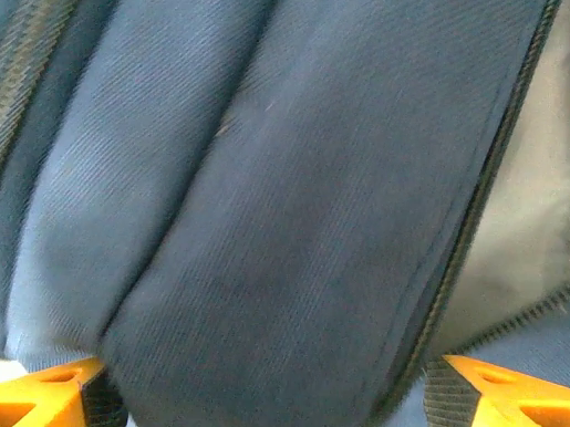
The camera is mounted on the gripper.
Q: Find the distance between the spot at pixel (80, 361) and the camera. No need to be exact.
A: 8 centimeters.
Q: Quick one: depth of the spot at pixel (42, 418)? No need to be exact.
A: It's roughly 6 centimeters from the lens.
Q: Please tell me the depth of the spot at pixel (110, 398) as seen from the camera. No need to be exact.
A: Approximately 8 centimeters.
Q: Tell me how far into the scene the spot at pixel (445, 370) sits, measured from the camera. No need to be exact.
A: About 8 centimeters.
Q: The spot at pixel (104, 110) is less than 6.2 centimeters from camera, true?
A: no
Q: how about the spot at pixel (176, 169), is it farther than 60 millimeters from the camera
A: yes
